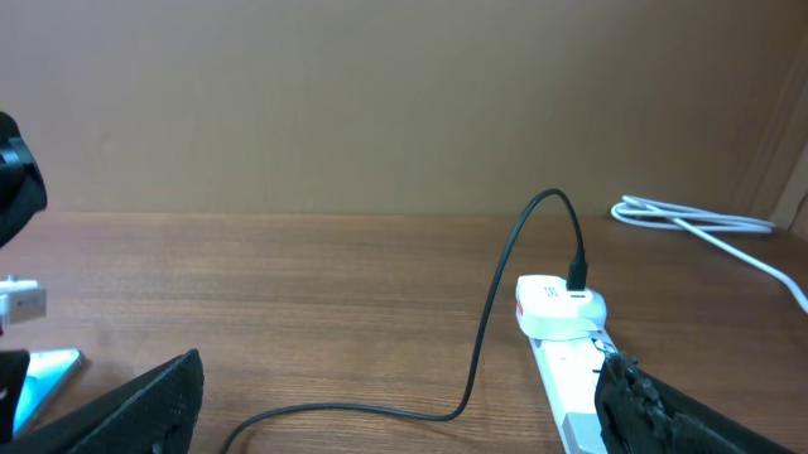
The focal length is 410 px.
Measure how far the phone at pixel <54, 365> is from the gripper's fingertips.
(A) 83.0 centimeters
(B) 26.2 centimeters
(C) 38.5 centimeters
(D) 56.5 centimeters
C
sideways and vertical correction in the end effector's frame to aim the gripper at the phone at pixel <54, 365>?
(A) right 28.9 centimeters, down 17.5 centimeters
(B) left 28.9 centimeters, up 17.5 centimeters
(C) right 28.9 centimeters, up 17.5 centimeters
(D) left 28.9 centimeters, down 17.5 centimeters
D
